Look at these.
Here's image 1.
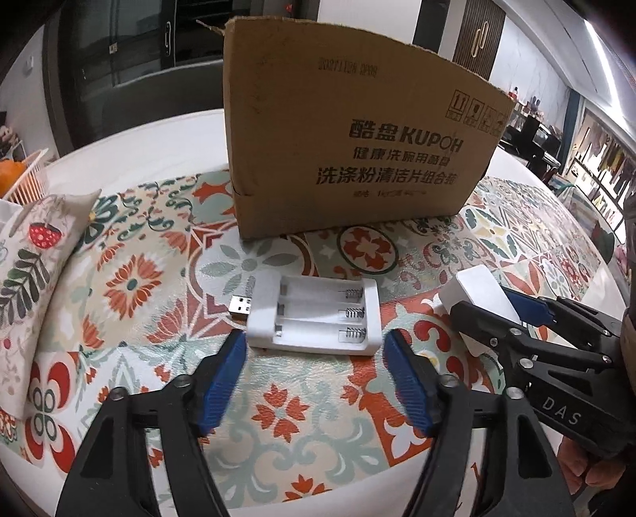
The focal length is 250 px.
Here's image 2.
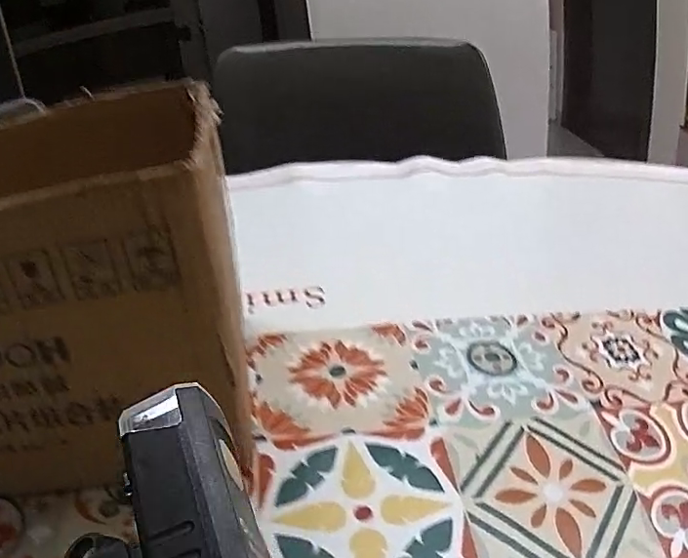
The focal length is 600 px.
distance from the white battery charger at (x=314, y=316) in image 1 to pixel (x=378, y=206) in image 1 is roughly 4.1 inches
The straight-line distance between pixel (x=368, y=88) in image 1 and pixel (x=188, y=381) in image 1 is 6.1 inches.
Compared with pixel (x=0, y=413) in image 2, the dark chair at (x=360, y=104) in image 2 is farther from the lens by 21.5 inches.
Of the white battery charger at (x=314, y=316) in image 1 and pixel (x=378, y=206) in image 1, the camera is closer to the white battery charger at (x=314, y=316) in image 1.
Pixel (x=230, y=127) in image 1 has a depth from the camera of 4.1 inches.
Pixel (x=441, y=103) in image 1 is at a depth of 4.5 inches.
